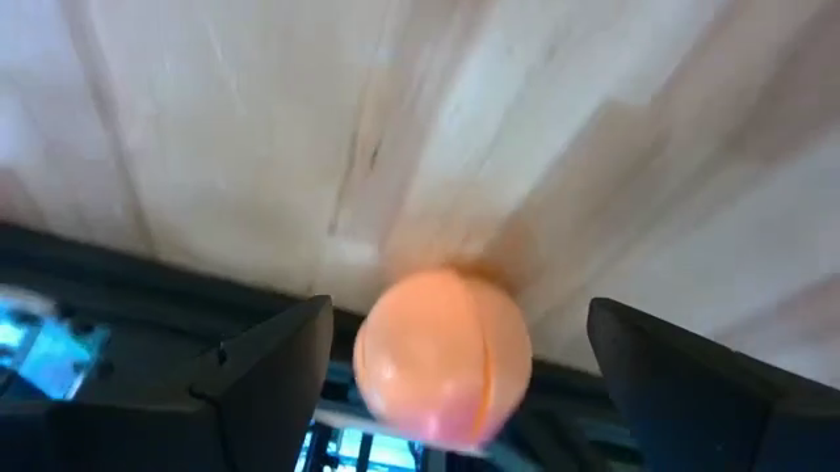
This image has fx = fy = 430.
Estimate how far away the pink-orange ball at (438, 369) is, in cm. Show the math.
True size ≈ 4.9 cm
Edges: (415, 440), (470, 275)
Size in the image = √((470 - 415)² + (440 - 275)²) = 174 px
Distance from the camera = focal length × true size / size in the image = 430 × 4.9 / 174 = 12.1 cm
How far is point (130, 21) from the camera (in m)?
0.083
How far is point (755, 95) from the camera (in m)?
0.082
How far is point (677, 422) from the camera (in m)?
0.075
